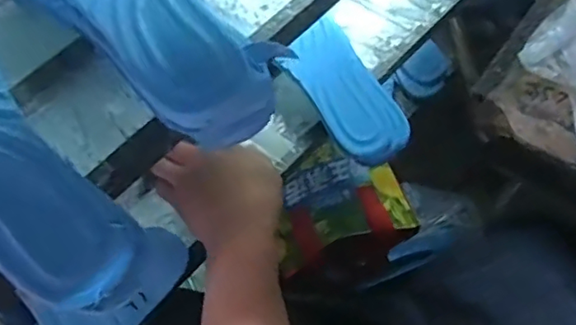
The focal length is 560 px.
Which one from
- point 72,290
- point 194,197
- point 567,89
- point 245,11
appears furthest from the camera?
point 567,89

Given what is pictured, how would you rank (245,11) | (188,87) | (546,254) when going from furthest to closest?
(546,254)
(245,11)
(188,87)

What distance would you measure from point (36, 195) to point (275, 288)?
20.5 cm

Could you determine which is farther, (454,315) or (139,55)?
(454,315)

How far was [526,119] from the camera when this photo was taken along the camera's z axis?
21.59 inches

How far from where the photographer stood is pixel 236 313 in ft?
1.423

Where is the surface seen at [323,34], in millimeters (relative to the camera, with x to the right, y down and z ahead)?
(38, -129, 591)

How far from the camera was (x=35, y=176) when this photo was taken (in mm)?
304

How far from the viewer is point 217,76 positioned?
0.326m

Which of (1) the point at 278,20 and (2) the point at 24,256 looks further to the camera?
(1) the point at 278,20

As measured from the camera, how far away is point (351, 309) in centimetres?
60.8

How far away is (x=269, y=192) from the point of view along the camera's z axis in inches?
18.31

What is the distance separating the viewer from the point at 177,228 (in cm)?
53.3

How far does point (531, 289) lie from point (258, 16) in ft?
1.240

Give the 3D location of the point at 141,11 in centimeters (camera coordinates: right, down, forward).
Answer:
(-9.0, -9.2, 36.5)

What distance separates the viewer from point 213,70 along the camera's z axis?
329mm

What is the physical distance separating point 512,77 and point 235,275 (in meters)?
0.332

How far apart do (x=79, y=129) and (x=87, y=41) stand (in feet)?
0.198

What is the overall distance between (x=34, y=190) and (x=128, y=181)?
0.064 metres

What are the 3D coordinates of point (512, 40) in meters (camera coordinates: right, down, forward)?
(0.219, -0.116, 0.546)

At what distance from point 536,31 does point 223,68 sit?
350 millimetres

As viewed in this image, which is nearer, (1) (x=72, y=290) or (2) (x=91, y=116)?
(1) (x=72, y=290)

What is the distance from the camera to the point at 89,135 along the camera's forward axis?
361 mm
